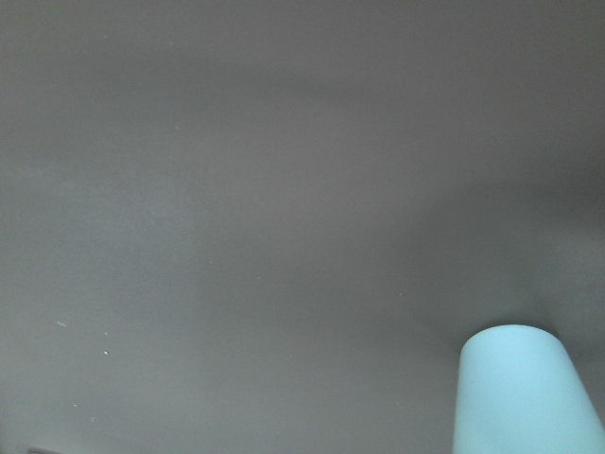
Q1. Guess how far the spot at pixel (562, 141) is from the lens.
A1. Roughly 17.7 cm.

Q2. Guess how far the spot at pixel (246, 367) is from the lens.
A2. Roughly 33.2 cm.

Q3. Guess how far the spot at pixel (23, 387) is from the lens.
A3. Roughly 43.8 cm.

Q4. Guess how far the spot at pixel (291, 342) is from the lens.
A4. Roughly 30.0 cm.

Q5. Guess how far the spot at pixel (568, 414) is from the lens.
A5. Roughly 19.2 cm.

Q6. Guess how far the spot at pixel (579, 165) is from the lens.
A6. Roughly 18.2 cm.

